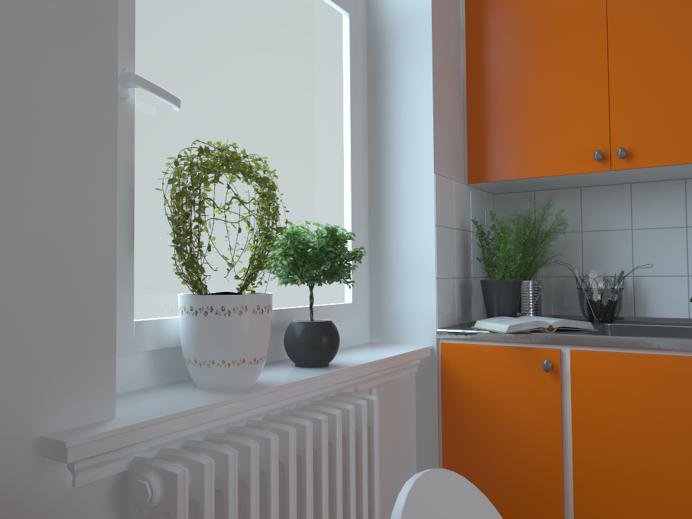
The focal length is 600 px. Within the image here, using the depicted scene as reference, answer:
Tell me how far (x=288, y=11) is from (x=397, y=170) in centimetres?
68

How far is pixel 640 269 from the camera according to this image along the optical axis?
236 centimetres

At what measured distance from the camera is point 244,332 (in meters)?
1.29

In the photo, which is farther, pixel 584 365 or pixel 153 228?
pixel 584 365

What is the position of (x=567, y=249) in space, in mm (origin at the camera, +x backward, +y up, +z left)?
(-2510, 16, -1003)

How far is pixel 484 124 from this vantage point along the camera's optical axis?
92.5 inches

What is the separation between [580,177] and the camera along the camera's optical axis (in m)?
2.24

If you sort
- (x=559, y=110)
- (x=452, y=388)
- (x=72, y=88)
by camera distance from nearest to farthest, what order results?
(x=72, y=88) → (x=452, y=388) → (x=559, y=110)

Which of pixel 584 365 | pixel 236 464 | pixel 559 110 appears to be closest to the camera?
pixel 236 464

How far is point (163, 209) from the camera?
4.56 ft

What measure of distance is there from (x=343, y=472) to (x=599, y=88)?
159cm

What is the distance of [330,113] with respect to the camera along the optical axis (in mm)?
2026

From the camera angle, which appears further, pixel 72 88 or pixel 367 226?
pixel 367 226

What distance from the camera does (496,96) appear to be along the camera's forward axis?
2325mm

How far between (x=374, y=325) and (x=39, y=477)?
4.72ft

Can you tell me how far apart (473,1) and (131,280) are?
5.98 ft

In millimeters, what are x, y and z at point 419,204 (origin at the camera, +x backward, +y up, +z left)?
(-2148, 174, -330)

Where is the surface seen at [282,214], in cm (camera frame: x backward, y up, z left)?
(-178, 11, 14)

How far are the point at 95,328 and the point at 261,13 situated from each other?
1.09 meters

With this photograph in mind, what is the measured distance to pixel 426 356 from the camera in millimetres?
2081

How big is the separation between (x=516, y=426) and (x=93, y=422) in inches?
54.9

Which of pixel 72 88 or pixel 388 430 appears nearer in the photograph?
pixel 72 88

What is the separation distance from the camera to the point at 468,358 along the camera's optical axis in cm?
204
